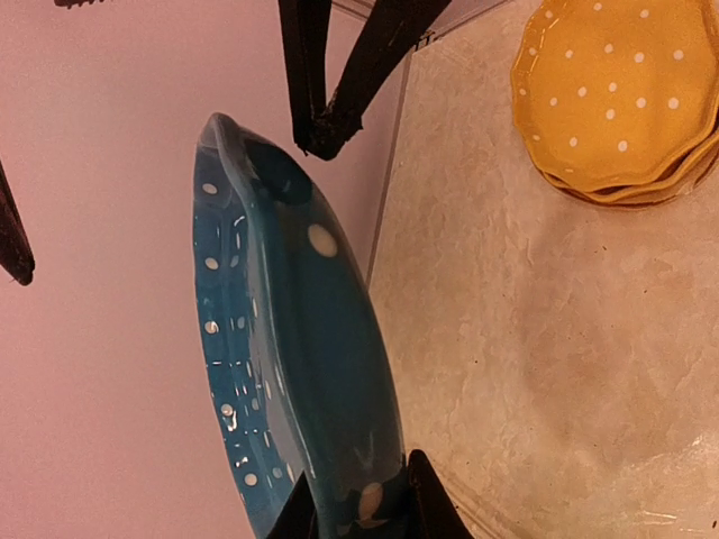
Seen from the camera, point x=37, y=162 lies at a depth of 0.367 meters.
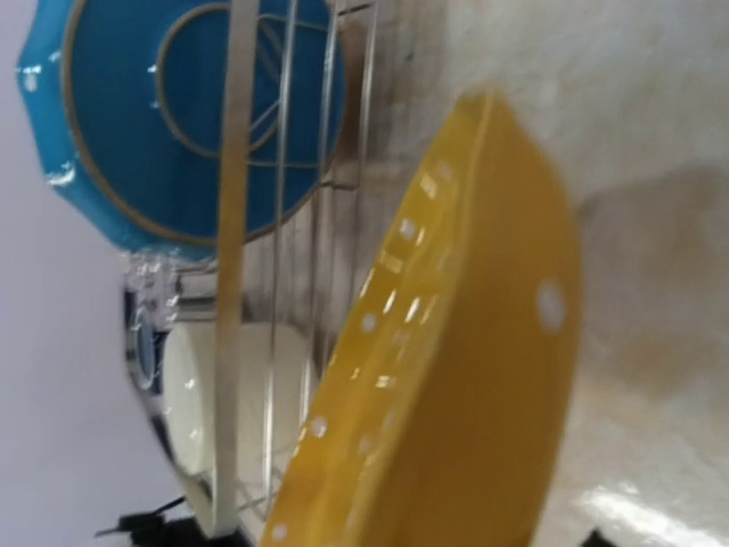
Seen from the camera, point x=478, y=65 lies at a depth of 0.277 meters.
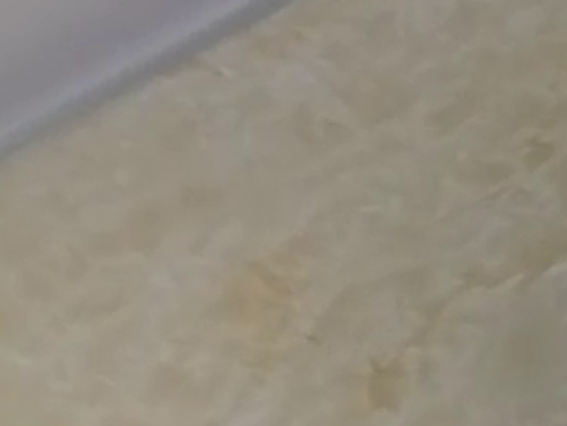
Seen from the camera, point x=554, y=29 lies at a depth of 0.479 meters.
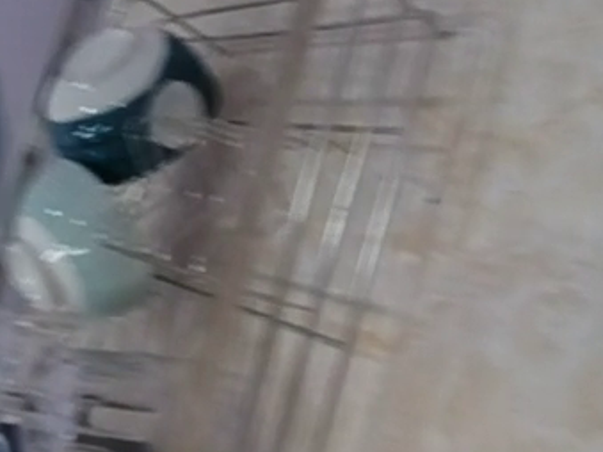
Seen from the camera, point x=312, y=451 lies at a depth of 0.471 meters.
